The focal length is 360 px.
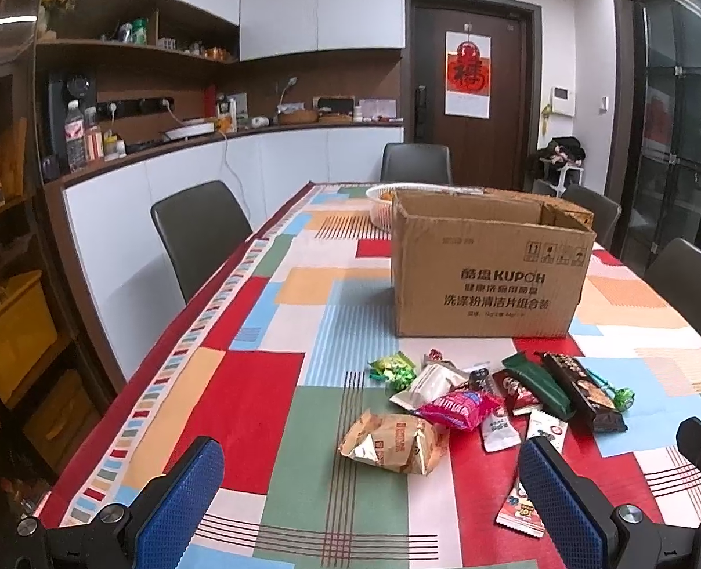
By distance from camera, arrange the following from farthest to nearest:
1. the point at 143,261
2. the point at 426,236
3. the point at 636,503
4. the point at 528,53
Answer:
1. the point at 528,53
2. the point at 143,261
3. the point at 426,236
4. the point at 636,503

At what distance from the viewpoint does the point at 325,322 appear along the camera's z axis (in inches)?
18.00

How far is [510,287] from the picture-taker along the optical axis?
37.4 cm

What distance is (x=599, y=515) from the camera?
0.053 meters

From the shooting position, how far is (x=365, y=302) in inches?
19.72

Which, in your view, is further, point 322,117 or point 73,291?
point 322,117

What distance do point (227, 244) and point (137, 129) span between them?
1.051 metres

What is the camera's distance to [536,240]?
345 millimetres

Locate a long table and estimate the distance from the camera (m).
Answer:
(271,384), 0.352 m

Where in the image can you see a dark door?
[471,89]

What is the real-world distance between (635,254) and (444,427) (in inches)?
81.00

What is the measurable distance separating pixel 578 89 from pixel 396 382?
2.658 metres

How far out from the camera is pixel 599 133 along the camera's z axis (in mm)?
1711

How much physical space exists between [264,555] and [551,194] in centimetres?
252.0

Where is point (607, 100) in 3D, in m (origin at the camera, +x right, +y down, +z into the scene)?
(1.507, -1.207, 1.538)

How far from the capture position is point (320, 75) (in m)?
2.121

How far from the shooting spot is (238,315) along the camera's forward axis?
47.8 centimetres

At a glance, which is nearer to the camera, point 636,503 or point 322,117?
point 636,503

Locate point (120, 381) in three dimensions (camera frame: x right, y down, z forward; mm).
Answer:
(-772, 291, 980)
